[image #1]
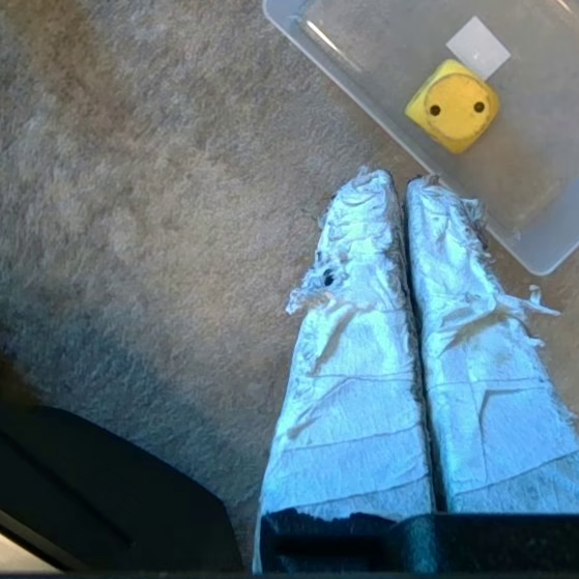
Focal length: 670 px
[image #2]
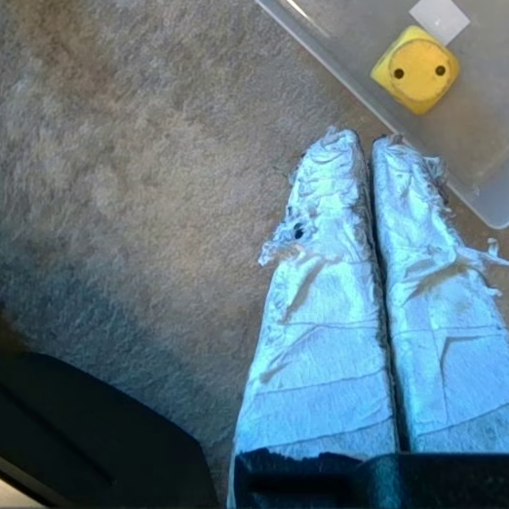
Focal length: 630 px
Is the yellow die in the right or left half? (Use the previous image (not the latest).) right
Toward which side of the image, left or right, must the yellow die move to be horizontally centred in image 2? left
